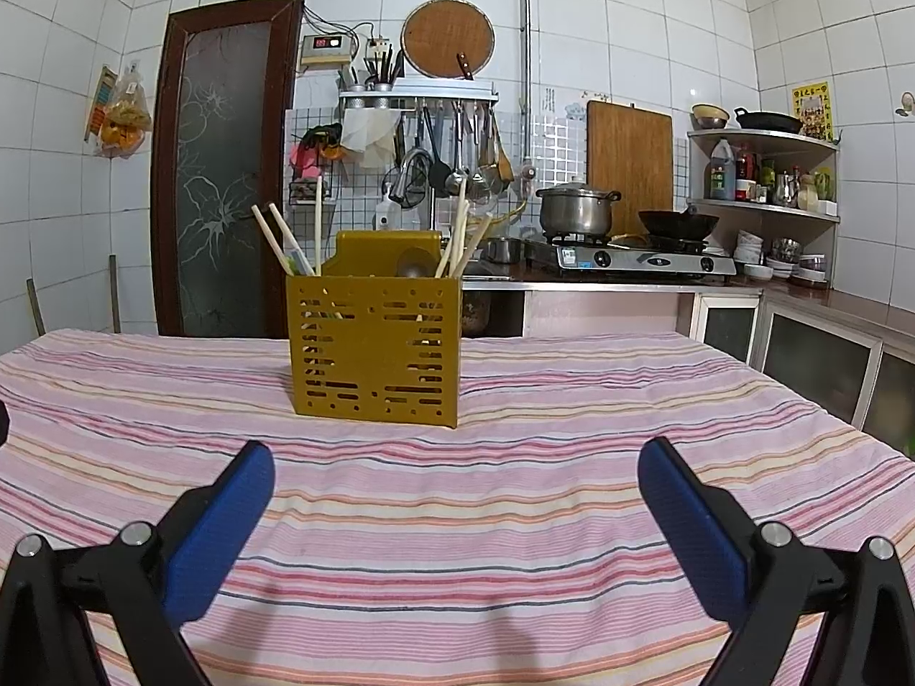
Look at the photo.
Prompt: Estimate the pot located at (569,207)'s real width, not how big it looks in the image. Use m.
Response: 0.23 m

